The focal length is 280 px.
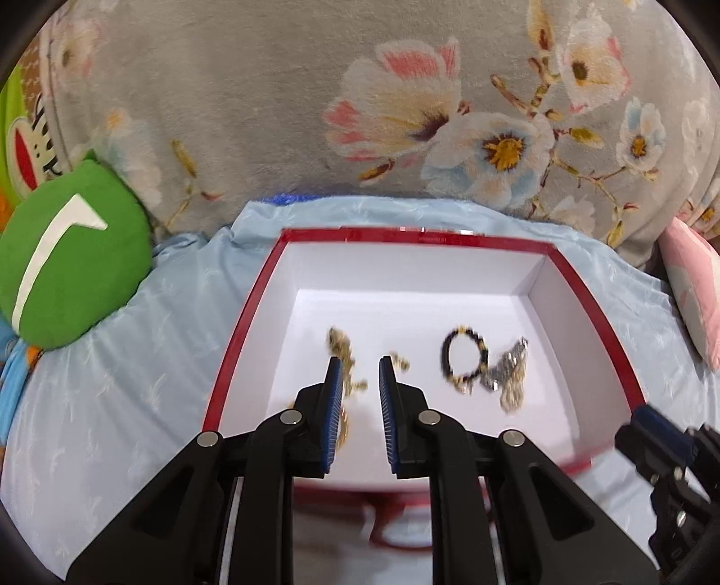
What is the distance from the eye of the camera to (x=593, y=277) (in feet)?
1.097

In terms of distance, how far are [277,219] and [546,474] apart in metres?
0.409

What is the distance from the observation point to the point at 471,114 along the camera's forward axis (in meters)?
0.294

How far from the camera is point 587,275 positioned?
0.336 meters

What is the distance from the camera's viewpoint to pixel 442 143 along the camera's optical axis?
33.4 cm

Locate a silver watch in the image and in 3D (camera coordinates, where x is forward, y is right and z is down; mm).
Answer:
[506,367], at (249, 151, 77)

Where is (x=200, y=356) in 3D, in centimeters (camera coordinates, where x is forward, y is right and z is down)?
(26.2, -17.6, 7.1)

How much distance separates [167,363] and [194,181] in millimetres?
273

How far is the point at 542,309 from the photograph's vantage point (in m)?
0.301

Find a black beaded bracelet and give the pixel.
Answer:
(465,356)

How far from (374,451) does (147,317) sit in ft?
1.089

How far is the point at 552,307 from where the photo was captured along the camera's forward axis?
0.280m

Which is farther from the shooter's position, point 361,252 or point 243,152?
point 243,152

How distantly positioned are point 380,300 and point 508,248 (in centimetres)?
16.7

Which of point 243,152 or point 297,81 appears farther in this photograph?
point 243,152

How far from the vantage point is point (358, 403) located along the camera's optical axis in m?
0.236

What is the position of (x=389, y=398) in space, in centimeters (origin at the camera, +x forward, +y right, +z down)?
(8.9, 1.0, 3.6)

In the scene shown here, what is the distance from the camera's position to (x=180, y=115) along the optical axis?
0.262m

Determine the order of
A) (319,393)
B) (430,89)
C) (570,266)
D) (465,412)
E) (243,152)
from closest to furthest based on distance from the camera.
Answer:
(319,393) < (465,412) < (570,266) < (430,89) < (243,152)
